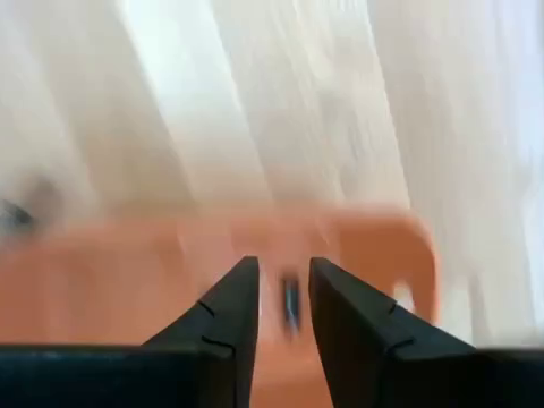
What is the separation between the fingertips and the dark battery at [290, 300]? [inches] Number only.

5.6

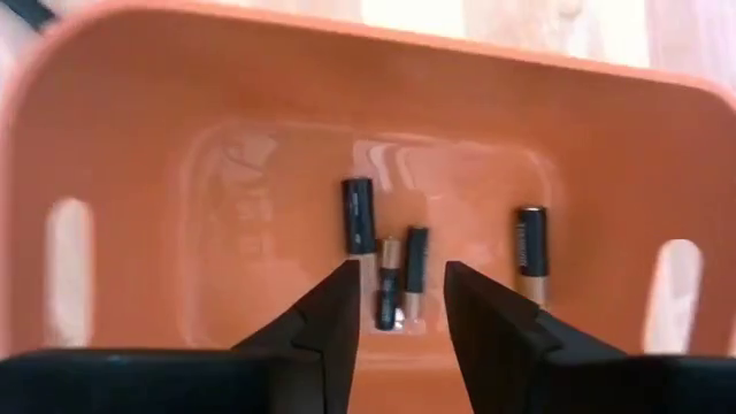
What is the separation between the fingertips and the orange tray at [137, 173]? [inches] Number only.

4.1

